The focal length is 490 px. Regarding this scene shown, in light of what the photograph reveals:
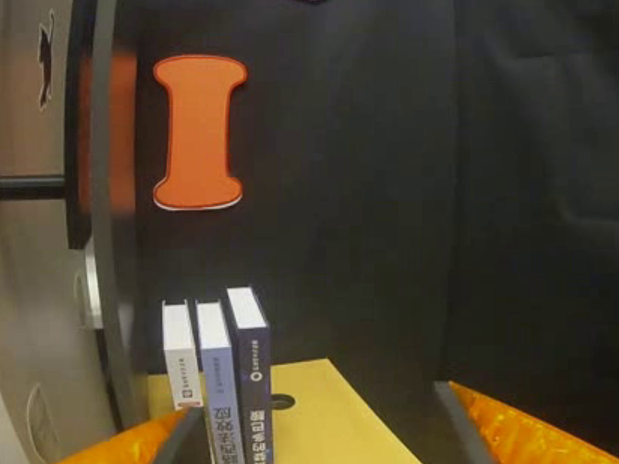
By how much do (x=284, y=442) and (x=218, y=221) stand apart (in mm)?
469

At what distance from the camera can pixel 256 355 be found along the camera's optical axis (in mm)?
549

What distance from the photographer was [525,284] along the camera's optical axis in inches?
39.31

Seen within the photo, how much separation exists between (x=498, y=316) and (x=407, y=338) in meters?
0.23

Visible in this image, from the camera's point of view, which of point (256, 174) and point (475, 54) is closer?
point (256, 174)

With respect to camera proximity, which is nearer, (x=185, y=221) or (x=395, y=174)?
(x=185, y=221)

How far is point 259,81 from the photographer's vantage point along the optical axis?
2.880 ft

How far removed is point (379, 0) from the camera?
939 mm

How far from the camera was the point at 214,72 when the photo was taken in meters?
0.81

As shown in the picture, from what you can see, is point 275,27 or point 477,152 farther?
point 477,152

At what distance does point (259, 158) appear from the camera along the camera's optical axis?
2.973ft

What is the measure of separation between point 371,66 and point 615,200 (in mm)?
604

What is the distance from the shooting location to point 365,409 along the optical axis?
795 millimetres

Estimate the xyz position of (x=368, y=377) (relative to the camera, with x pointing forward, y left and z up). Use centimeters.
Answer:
(109.6, -14.2, -39.9)

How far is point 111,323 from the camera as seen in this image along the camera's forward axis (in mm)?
380

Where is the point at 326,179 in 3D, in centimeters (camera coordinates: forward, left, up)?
(96.7, -3.6, 12.1)

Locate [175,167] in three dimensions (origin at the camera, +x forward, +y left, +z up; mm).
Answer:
(808, 236, 127)

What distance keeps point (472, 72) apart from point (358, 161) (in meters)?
0.39

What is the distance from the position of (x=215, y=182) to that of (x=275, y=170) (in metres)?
0.13

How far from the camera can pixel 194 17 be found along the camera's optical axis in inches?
31.71

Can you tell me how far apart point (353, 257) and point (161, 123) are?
19.93 inches
